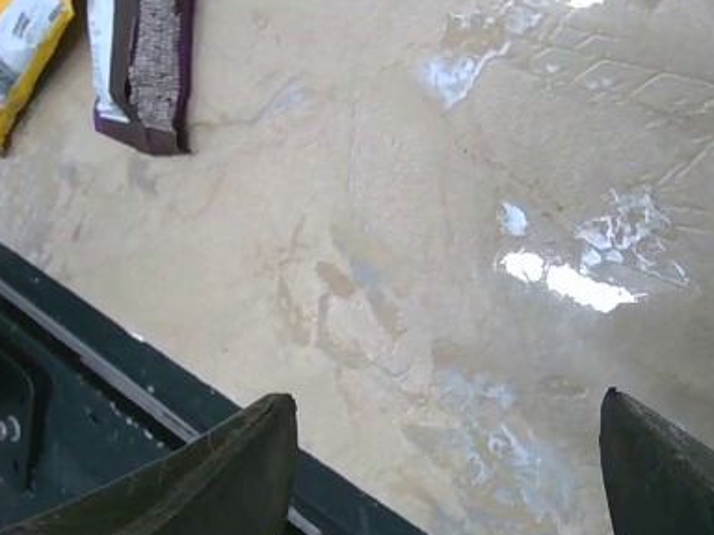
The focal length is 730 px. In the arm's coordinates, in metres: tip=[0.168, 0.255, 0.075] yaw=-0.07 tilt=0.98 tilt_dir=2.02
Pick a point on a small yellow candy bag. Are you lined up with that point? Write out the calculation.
Small yellow candy bag: pixel (17, 12)
Spot straight below the gripper: (586, 372)
Error right in the picture: about -0.241 m
Error up in the picture: about 0.136 m
Picture right, in the arm's axes = (cos(yaw), sin(yaw)) = (cos(-0.07), sin(-0.07)) = (0.998, -0.070)
Picture up, in the arm's axes = (-sin(yaw), cos(yaw)) = (0.070, 0.998)
Move = error right * picture right + error up * picture up = -0.241 * (0.998, -0.070) + 0.136 * (0.070, 0.998) = (-0.231, 0.153) m
Target = tip + move = (0.168, 0.255) + (-0.231, 0.153) = (-0.063, 0.408) m
Length of the move = sqrt((-0.231)^2 + 0.153^2) = 0.277 m
Lined up (within 0.02 m)? 0.277 >= 0.02, so no
